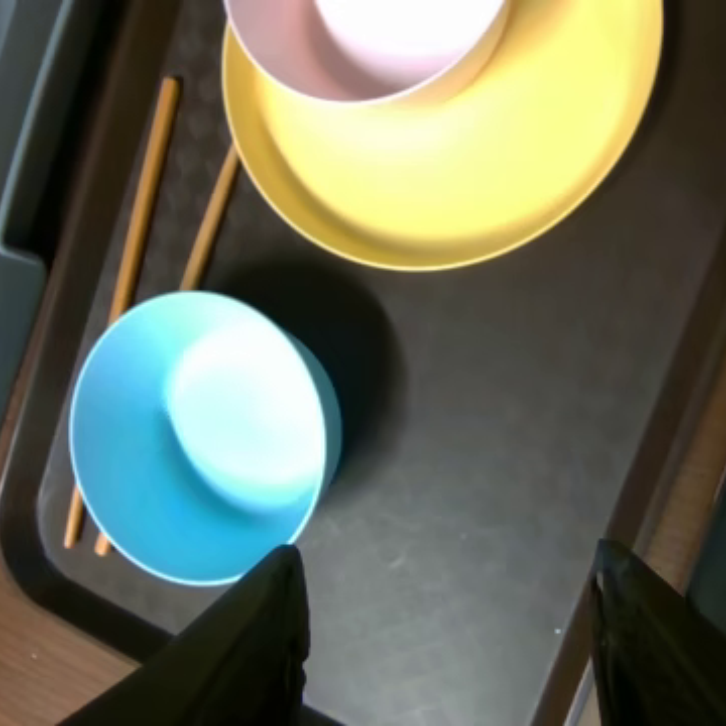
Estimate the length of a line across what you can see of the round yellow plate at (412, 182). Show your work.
Actual span ≈ 16.8 cm
Opposite edges: (243, 158), (640, 118)
Apparent span = √((640 − 243)² + (158 − 118)²) = 399 px
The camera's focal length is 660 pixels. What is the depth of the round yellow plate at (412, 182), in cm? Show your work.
Depth = focal length × actual span / apparent span = 660 × 16.8 / 399 = 27.8 cm
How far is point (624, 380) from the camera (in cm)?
26.9
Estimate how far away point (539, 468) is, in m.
0.278
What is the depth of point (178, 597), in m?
0.322
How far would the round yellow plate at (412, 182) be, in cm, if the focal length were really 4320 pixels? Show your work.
Depth = focal length × actual span / apparent span = 4320 × 16.8 / 399 = 181.9 cm
